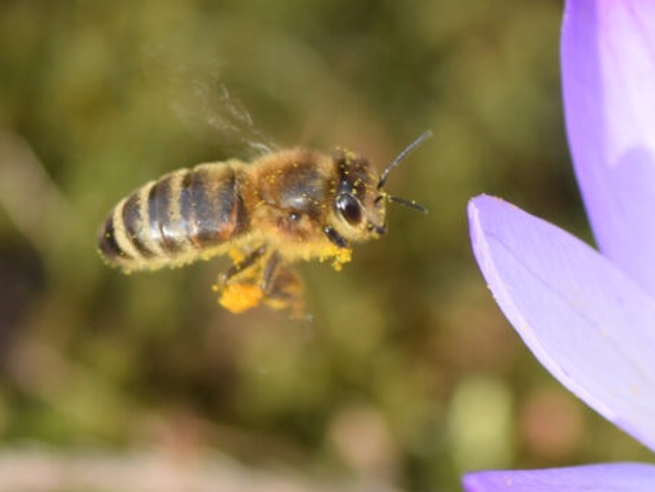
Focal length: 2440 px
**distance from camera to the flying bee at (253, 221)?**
approximately 11.2 cm

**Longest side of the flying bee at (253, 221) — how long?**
approximately 1.5 cm

